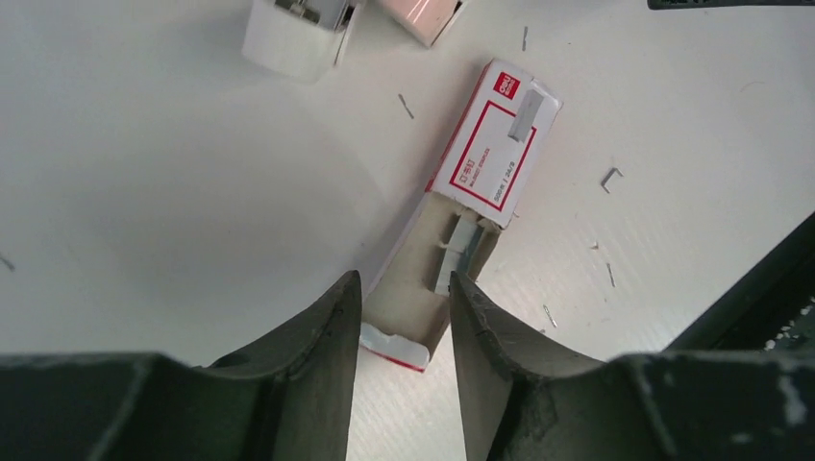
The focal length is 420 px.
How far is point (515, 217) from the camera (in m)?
0.20
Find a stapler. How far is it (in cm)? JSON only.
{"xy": [298, 29], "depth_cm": 10.7}
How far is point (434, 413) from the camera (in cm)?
18.4
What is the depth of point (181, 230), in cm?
16.0
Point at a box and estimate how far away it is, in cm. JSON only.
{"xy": [462, 216], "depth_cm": 18.5}
